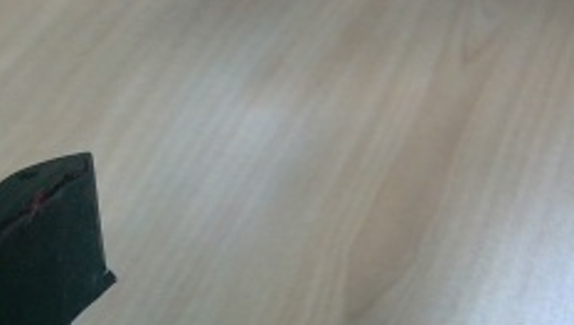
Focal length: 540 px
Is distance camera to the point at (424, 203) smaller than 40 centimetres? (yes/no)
Yes
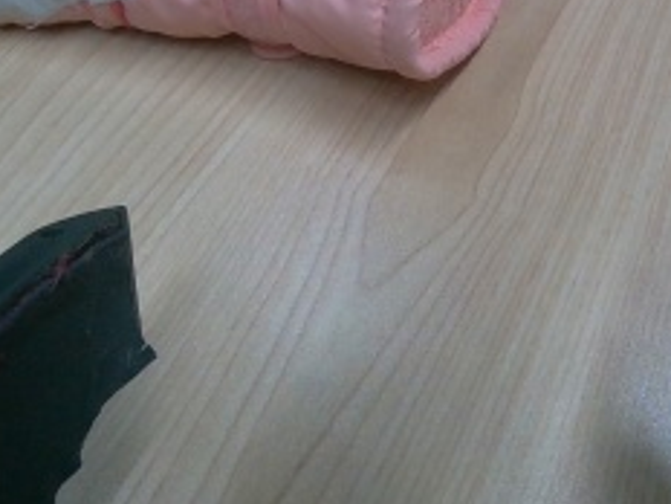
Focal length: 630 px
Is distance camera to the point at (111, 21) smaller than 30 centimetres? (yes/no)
Yes
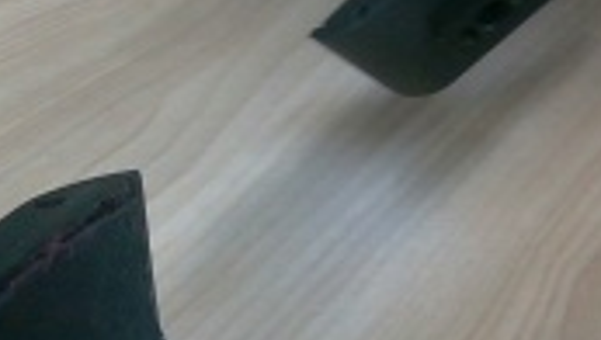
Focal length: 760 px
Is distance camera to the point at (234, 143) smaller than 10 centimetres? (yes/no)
No
